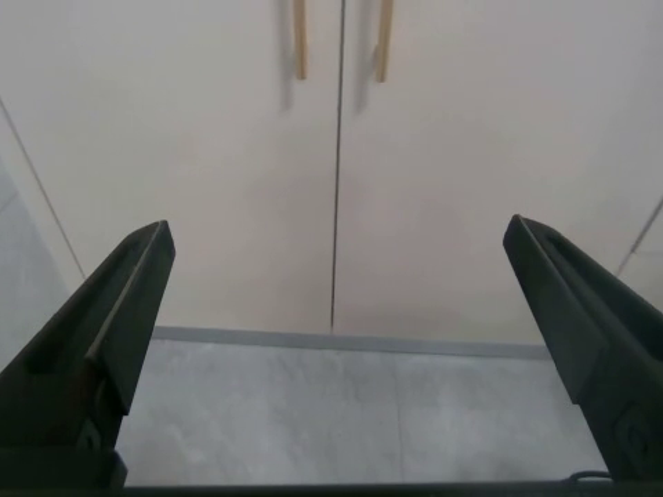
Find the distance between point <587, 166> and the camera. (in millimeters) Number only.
543
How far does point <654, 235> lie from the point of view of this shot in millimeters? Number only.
620
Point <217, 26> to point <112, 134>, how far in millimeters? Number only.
182
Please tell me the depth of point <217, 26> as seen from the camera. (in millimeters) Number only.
433
